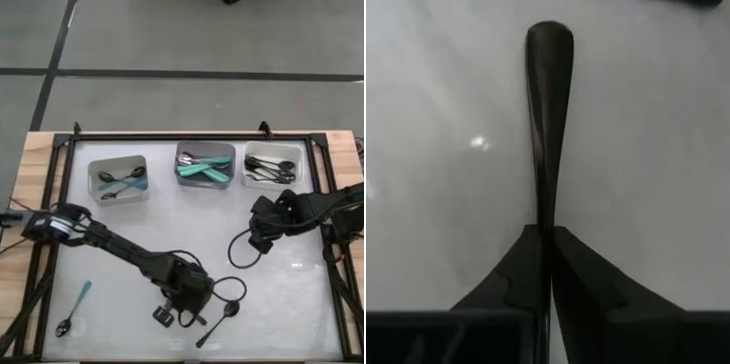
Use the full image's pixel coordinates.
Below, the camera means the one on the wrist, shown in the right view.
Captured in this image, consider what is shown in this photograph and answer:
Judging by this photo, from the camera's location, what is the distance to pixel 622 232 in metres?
0.094

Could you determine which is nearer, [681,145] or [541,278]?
[541,278]

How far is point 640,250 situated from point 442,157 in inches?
2.37

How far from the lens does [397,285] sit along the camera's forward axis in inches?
3.16

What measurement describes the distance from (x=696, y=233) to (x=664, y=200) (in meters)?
0.014

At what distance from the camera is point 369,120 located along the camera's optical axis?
76 mm

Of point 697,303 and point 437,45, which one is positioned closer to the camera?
point 437,45

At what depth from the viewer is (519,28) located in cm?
8.4

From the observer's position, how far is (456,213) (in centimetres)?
8.2

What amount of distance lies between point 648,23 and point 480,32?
46 millimetres

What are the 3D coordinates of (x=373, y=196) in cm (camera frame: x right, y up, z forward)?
(-4.3, -0.4, 7.8)

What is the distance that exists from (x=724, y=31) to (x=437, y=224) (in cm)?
9.5

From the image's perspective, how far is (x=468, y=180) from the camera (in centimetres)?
8.3

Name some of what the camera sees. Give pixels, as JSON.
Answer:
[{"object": "spoon", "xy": [546, 120]}]

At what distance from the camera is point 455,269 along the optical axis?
0.274 feet

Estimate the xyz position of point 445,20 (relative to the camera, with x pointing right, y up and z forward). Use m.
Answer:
(-0.026, 0.040, 0.079)

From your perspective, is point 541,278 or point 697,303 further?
point 697,303

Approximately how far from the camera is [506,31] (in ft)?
0.272
